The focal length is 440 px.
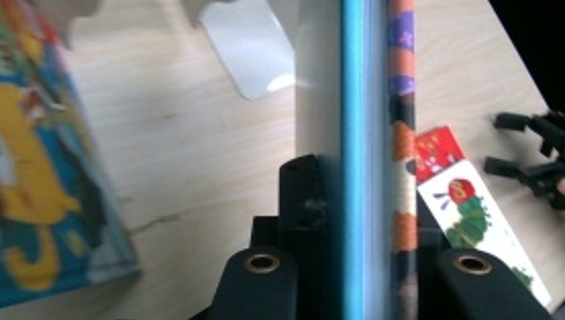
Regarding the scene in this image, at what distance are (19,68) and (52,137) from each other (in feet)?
0.145

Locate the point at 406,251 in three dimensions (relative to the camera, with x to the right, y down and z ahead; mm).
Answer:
(18, 13, 62)

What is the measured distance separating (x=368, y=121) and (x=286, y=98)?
37.2 cm

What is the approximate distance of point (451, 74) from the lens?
578 millimetres

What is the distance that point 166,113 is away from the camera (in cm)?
37.2

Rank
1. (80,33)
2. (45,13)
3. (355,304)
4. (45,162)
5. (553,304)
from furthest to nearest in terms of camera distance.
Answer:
(553,304) → (80,33) → (45,13) → (45,162) → (355,304)

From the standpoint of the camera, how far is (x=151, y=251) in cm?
32.7

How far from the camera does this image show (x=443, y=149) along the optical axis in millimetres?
500

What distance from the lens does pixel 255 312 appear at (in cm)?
6.1

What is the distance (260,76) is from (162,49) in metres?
0.093

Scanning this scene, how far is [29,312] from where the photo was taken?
28.2 centimetres

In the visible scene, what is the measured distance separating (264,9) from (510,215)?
14.95 inches

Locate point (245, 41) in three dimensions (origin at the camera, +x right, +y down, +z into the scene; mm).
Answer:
(-35, -116, 437)

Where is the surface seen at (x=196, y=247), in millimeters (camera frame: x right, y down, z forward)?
(-66, 68, 343)

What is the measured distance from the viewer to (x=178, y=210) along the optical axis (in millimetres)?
347

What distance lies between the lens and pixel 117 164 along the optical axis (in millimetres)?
339

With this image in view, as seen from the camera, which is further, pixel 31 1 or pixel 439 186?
pixel 439 186

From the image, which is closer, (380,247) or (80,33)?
(380,247)

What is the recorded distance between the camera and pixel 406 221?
0.207ft

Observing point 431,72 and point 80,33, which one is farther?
point 431,72

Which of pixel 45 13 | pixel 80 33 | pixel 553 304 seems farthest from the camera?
pixel 553 304

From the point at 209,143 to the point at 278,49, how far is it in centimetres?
13.5

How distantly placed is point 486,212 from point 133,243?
0.364m
